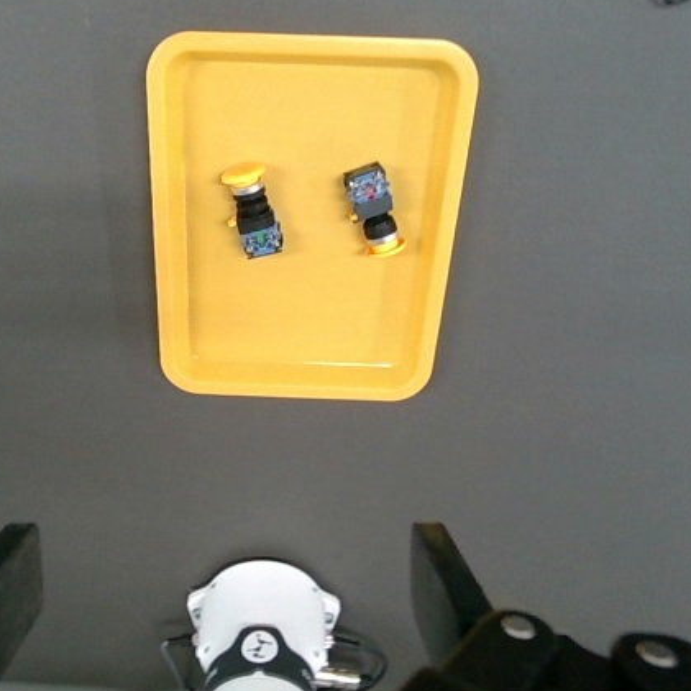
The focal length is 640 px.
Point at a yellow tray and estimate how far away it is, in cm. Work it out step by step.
Position in the image: (319, 319)
Edges: (302, 395), (314, 36)
Apparent size = √((314 − 302)² + (395 − 36)²) = 359 px
Actual size ≈ 32.9 cm
Depth = focal length × actual size / apparent size = 640 × 32.9 / 359 = 58.7 cm
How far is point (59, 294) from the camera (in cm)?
62.8
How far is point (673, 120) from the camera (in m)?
0.534
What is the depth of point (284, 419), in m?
0.682
